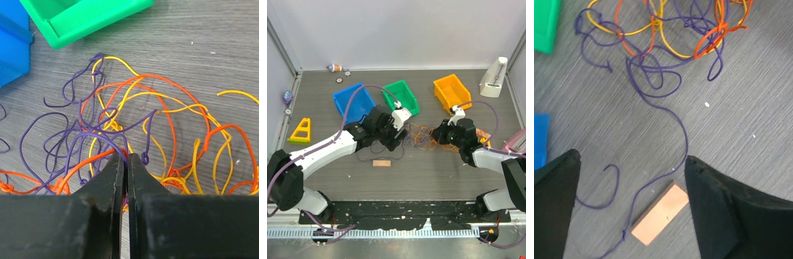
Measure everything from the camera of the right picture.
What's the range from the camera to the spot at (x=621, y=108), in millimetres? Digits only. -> 257
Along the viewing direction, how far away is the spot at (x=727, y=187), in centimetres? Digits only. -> 9.1
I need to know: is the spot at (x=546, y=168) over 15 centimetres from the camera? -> No
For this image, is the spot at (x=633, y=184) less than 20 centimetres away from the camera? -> No
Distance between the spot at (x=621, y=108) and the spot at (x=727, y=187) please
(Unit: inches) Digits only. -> 7.3
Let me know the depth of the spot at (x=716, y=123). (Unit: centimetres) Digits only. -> 26.4
